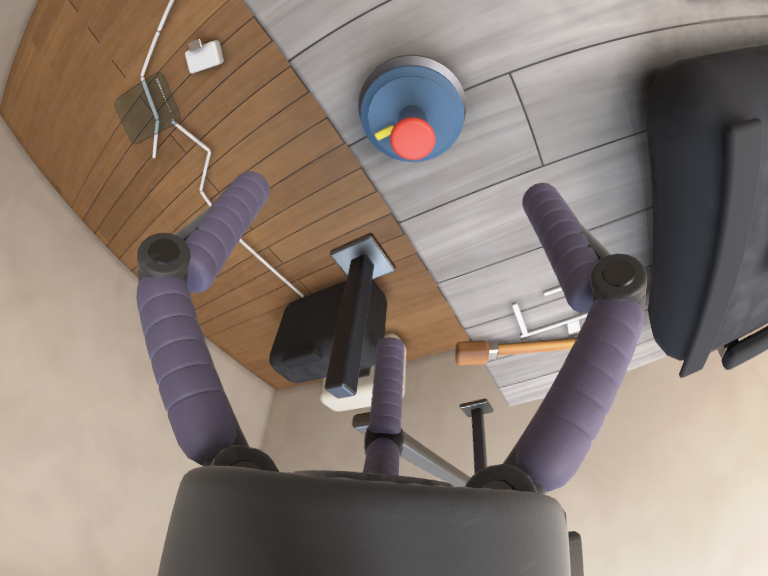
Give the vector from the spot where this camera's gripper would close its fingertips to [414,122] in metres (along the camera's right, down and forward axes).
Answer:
(0.018, -0.106, 0.094)

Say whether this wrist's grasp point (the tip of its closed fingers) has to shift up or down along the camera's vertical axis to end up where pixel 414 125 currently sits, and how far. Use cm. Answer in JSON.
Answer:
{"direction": "up", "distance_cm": 10.4}

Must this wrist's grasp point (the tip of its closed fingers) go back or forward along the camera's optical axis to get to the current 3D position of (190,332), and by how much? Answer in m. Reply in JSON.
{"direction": "back", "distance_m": 0.066}

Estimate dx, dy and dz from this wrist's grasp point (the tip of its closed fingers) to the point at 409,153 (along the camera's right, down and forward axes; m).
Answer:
(0.016, -0.088, 0.112)

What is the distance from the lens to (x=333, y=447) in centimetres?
181.0

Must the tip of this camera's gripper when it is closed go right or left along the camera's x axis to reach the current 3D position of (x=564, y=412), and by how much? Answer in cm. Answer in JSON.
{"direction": "right", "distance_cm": 2.9}

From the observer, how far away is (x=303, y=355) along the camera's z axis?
4.080 ft

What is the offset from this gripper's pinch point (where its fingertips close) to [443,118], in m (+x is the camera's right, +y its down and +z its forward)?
(0.050, -0.139, 0.146)

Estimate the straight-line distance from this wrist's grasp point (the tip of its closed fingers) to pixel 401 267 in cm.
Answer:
134.9

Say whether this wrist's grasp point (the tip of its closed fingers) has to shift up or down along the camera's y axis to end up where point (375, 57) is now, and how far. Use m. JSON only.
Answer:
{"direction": "up", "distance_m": 0.219}

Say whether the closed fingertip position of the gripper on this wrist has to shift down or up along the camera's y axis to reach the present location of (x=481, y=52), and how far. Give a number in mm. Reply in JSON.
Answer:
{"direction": "up", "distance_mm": 222}

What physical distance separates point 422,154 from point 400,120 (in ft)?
0.122

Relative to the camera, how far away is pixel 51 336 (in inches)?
42.43

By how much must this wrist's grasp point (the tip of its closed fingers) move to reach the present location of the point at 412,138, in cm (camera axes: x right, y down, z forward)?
(1.7, -9.7, 10.3)

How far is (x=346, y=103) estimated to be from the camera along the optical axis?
32.4 cm

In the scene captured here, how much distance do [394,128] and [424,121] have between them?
23 mm

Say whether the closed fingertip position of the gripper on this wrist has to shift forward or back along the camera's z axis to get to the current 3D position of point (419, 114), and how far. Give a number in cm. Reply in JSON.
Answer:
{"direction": "forward", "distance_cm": 12.0}

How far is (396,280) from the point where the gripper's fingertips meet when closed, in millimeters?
1402

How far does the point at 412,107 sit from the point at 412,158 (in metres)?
0.060

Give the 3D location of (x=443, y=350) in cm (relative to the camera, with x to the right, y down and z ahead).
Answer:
(33.8, 35.6, 188.5)
